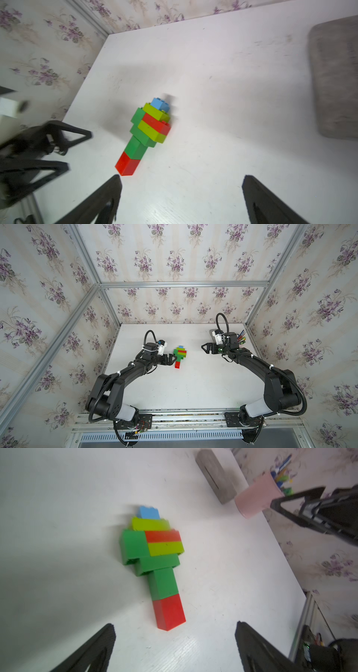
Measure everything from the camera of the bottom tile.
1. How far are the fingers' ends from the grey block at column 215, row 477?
Approx. 409 mm
